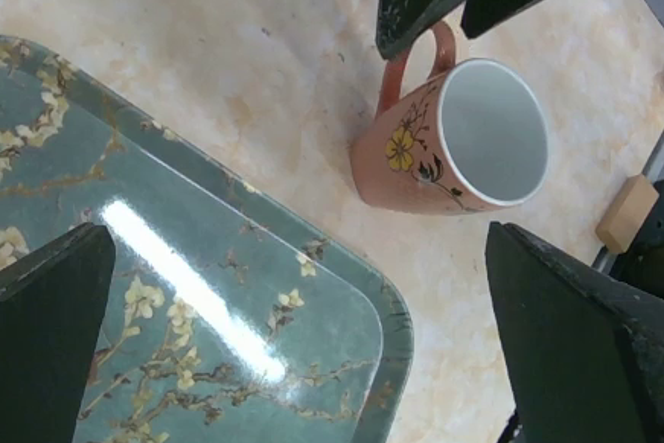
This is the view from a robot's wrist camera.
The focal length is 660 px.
(1) Should someone behind the camera, looking the same way, grab the pink mug with their right or left hand if they want to reach across their body?
Solution: Left
(2) If you covered the half of the photo that does show the pink mug, which half would stay visible, left or right?
Solution: Left
